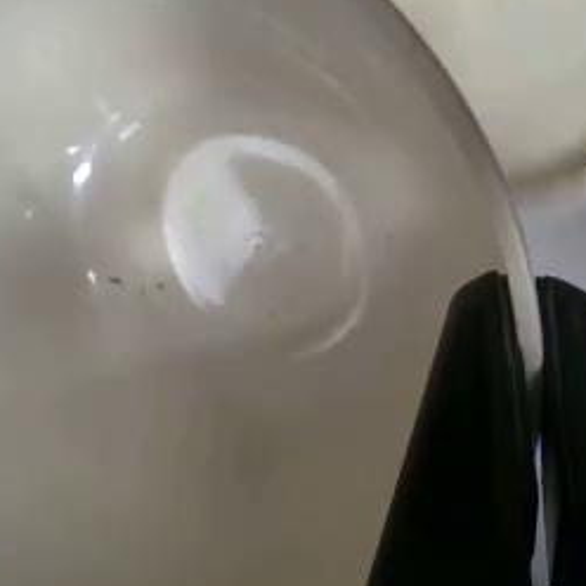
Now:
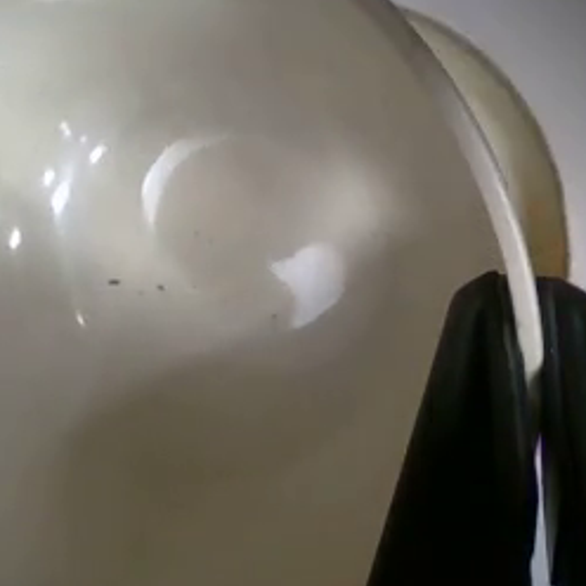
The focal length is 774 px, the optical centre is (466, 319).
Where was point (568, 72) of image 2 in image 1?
out of view
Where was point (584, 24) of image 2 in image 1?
out of view
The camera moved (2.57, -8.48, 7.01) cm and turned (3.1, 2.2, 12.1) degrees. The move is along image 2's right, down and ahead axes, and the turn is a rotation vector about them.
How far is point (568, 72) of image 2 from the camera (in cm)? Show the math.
Same point in image 1: out of view, so can't triangulate
Depth by eye ≈ 18.9 cm
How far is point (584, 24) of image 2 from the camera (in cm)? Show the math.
Same point in image 1: out of view, so can't triangulate
Depth by eye ≈ 19.0 cm
